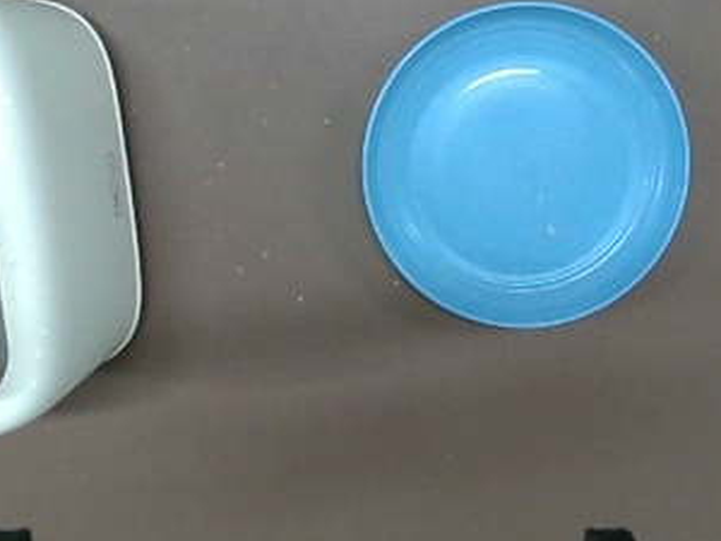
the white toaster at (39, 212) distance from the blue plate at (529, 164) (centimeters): 29.2
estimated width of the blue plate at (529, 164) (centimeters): 20.0
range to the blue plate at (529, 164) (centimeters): 58.1
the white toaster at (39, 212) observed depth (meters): 0.448
